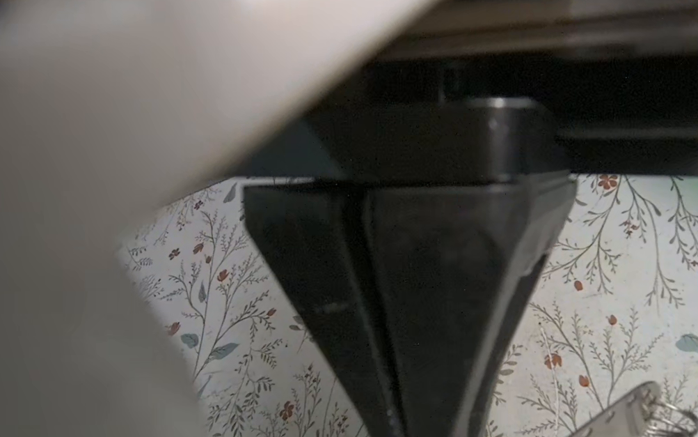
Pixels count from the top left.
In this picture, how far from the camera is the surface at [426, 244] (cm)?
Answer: 6.3
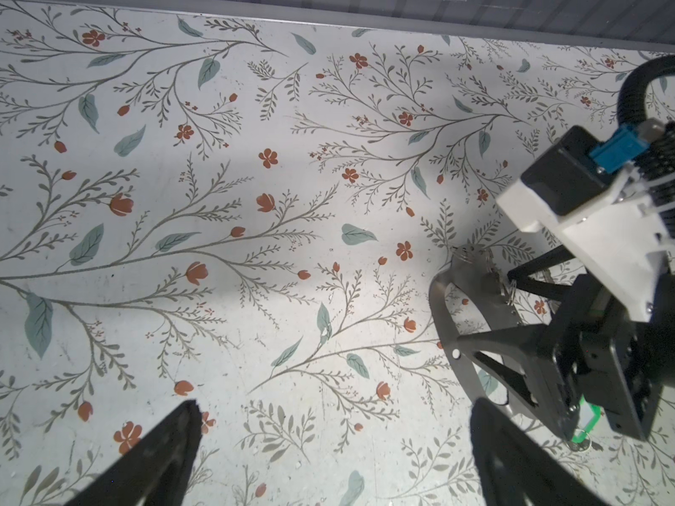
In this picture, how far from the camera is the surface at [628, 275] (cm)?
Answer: 14.2
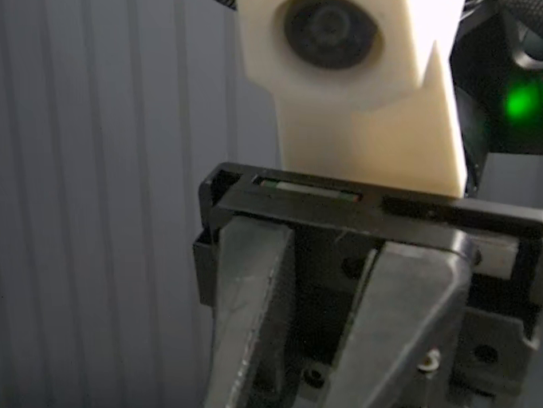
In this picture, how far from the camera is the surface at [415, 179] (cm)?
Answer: 17.0
